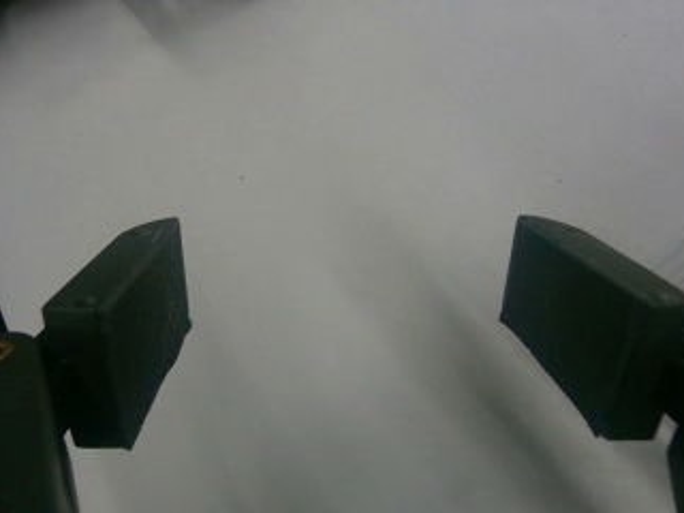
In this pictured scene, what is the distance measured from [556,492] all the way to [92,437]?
10.9 centimetres

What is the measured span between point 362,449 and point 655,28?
0.17 m

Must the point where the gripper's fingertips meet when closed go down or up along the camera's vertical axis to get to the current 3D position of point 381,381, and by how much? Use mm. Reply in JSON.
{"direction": "down", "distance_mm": 31}

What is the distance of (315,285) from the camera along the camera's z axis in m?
0.16

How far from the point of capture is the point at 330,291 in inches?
6.06

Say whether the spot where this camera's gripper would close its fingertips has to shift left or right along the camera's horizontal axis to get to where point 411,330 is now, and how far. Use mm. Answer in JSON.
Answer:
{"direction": "right", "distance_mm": 19}

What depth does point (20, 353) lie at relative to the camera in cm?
6.5

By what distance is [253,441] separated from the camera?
14.1 centimetres

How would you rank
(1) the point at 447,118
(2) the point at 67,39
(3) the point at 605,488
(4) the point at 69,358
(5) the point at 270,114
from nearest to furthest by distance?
(4) the point at 69,358, (3) the point at 605,488, (1) the point at 447,118, (5) the point at 270,114, (2) the point at 67,39

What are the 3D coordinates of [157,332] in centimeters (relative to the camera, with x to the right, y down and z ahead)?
(-3.5, 1.4, 8.5)

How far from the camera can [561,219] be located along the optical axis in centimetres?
14.5

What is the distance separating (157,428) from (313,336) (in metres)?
0.06

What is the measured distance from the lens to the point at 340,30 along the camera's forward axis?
19.7 centimetres

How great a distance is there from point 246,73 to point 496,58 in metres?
0.10

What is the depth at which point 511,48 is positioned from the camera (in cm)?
17.3

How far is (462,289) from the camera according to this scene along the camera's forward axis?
144 mm

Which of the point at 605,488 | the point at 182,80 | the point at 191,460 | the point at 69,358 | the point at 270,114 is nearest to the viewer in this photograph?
the point at 69,358

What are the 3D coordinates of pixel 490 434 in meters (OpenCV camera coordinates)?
(0.040, 0.048, 0.127)

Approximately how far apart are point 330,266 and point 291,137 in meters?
0.06

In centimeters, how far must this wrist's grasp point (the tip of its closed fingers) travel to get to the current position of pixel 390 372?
4.1

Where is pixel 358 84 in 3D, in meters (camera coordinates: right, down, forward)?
(0.006, -0.068, 0.184)

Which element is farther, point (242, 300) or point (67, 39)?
point (67, 39)

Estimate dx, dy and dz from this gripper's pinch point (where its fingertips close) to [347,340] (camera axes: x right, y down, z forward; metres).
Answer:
(0.000, 0.020, 0.034)

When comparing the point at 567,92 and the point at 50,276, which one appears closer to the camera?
the point at 567,92

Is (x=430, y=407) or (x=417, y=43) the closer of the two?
(x=430, y=407)

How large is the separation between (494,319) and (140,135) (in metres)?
0.17

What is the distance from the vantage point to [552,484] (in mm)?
120
